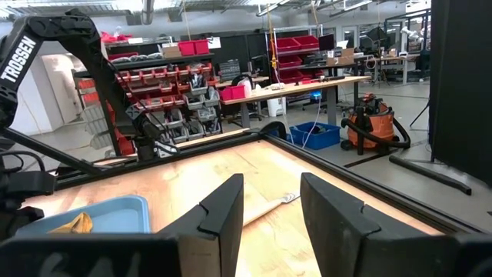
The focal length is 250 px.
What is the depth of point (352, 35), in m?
5.035
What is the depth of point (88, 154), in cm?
299.9
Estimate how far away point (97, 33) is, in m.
0.565
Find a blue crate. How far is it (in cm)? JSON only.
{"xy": [324, 139], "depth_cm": 288.7}
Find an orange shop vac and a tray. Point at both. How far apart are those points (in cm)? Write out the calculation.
Orange shop vac: at (371, 120), depth ~ 240.0 cm
Tray: at (118, 215), depth ~ 48.6 cm
Gap in the image plane ~ 149.7 cm
Depth gap = 240.0 - 48.6 = 191.4 cm
Straight-line distance = sqrt(gap in the image plane**2 + depth gap**2) = sqrt(149.7**2 + 191.4**2) = 243.0 cm
